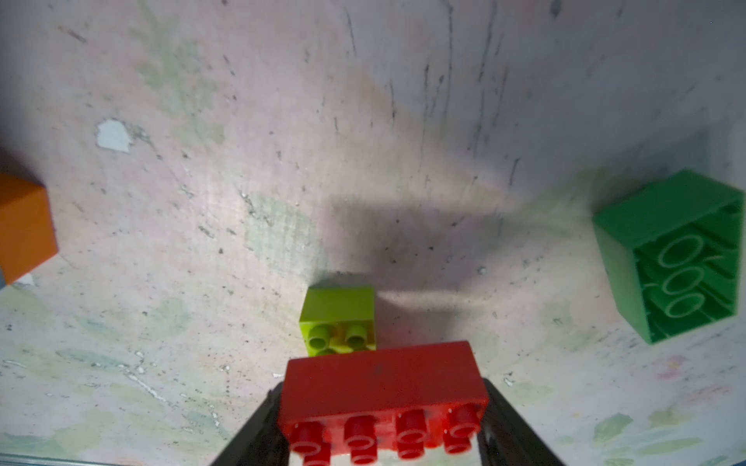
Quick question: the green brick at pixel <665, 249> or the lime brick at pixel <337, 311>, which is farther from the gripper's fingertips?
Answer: The green brick
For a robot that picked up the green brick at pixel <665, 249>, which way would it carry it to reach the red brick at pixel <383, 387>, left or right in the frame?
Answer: Left
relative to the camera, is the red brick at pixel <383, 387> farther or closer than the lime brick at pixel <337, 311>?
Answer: Closer
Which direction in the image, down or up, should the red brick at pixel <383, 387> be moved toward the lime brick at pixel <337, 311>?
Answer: Up
